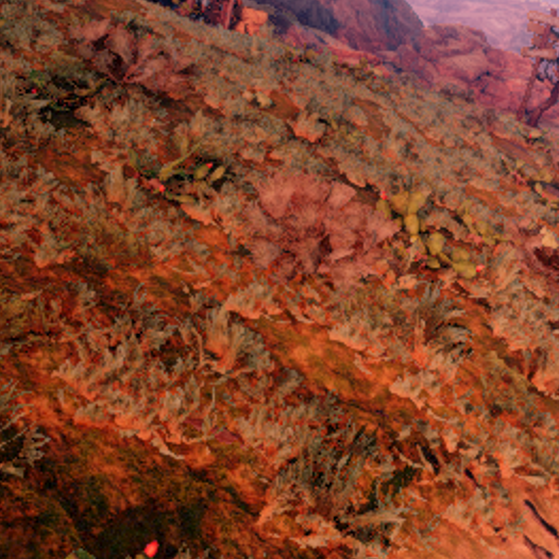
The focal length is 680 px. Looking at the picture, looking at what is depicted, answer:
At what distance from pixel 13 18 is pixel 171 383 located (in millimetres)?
5712

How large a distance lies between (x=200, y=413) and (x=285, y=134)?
5.04m

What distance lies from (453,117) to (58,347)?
34.8 ft

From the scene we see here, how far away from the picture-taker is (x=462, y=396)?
4.74m

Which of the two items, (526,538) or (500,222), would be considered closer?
(526,538)

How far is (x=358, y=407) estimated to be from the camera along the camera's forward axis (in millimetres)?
4393

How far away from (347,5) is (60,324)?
36.9 m

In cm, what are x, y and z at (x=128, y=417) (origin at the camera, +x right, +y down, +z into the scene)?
(-73, 69, 362)

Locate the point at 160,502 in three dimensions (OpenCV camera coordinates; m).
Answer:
(-0.53, 1.03, 3.33)

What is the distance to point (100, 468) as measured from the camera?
3361mm

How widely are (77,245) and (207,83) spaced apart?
4.50 meters

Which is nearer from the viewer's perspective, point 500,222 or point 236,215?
point 236,215

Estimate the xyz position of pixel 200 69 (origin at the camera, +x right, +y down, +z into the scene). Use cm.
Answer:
(-100, -283, 920)

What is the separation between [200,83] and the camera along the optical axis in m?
8.63

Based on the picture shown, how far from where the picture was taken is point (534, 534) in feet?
13.4

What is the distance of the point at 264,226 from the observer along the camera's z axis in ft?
17.2

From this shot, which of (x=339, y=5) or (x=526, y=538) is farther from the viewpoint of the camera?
(x=339, y=5)

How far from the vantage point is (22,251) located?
450 cm

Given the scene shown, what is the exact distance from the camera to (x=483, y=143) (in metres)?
12.4

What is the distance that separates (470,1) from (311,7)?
41388mm

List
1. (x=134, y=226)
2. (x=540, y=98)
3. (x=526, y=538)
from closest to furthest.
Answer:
1. (x=526, y=538)
2. (x=134, y=226)
3. (x=540, y=98)

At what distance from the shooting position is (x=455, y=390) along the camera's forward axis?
4.89m

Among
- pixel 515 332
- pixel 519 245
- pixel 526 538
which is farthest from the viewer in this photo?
pixel 519 245
